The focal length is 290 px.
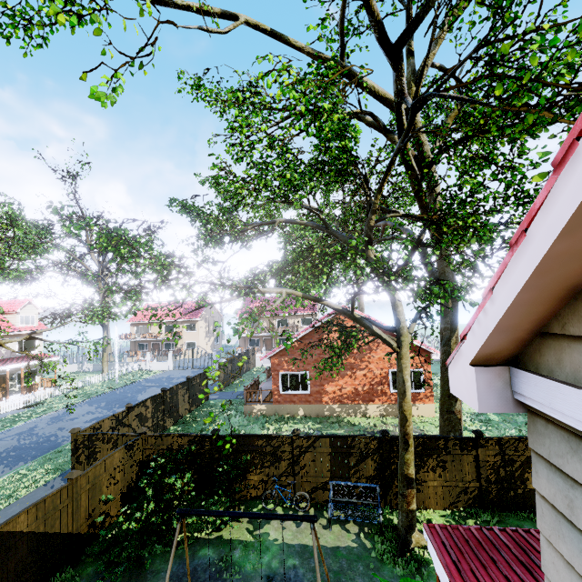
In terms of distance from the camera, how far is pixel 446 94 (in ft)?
19.0

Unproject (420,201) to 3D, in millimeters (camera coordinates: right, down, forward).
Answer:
(5156, -3564, 11578)

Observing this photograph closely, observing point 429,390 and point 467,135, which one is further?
point 429,390

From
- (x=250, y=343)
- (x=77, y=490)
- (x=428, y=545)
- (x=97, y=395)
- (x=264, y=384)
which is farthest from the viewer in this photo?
(x=250, y=343)

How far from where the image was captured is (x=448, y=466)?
9680 mm

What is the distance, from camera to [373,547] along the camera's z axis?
8.27 metres

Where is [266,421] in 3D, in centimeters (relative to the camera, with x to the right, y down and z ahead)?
(-152, 821, 1830)

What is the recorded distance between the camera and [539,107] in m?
9.12

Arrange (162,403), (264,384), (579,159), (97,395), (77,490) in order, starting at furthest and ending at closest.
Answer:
(97,395), (264,384), (162,403), (77,490), (579,159)

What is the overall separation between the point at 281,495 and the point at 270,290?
7264mm

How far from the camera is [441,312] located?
6.14 metres

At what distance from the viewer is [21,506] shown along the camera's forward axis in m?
11.2

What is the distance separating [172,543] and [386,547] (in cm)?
626

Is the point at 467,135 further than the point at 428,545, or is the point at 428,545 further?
the point at 467,135

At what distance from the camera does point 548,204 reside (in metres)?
1.21

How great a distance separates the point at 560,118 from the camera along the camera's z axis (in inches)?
173

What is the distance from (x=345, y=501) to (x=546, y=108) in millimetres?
14162

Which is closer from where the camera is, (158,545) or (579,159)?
(579,159)

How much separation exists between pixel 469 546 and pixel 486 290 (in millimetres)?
4783

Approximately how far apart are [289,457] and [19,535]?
7.31 metres

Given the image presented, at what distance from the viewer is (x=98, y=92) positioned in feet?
21.0

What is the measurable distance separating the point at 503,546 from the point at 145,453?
11532mm

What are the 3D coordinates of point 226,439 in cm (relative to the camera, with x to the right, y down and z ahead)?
(-119, 275, 538)
